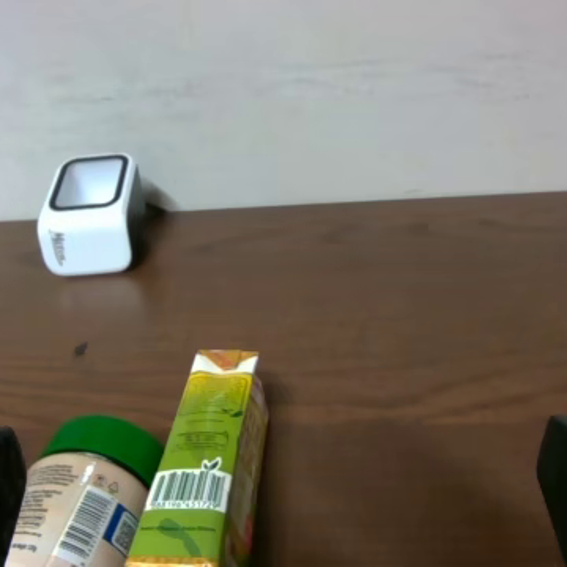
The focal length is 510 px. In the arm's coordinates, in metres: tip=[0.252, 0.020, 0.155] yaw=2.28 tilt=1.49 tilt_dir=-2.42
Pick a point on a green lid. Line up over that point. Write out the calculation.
Green lid: at (104, 435)
Going straight down, the gripper lands: below the picture
Offset right in the picture ~ -0.090 m
Offset up in the picture ~ 0.106 m
Picture right, in the arm's axes = (cos(yaw), sin(yaw)) = (cos(2.28), sin(2.28)) = (-0.651, 0.759)
Picture up, in the arm's axes = (-sin(yaw), cos(yaw)) = (-0.759, -0.651)
Move = offset right * picture right + offset up * picture up = -0.090 * (-0.651, 0.759) + 0.106 * (-0.759, -0.651) = (-0.022, -0.137) m
Target = tip + move = (0.252, 0.020) + (-0.022, -0.137) = (0.230, -0.117) m
Distance to move = sqrt((-0.022)**2 + (-0.137)**2) = 0.139 m
Already lined up (within 0.02 m)? 0.139 >= 0.02, so no
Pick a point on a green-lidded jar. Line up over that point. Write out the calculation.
Green-lidded jar: at (93, 470)
Going straight down, the gripper lands: below the picture
Offset right in the picture ~ -0.090 m
Offset up in the picture ~ 0.087 m
Picture right, in the arm's axes = (cos(yaw), sin(yaw)) = (cos(2.28), sin(2.28)) = (-0.651, 0.759)
Picture up, in the arm's axes = (-sin(yaw), cos(yaw)) = (-0.759, -0.651)
Move = offset right * picture right + offset up * picture up = -0.090 * (-0.651, 0.759) + 0.087 * (-0.759, -0.651) = (-0.007, -0.125) m
Target = tip + move = (0.252, 0.020) + (-0.007, -0.125) = (0.245, -0.105) m
Distance to move = sqrt((-0.007)**2 + (-0.125)**2) = 0.125 m
Already lined up (within 0.02 m)? 0.125 >= 0.02, so no
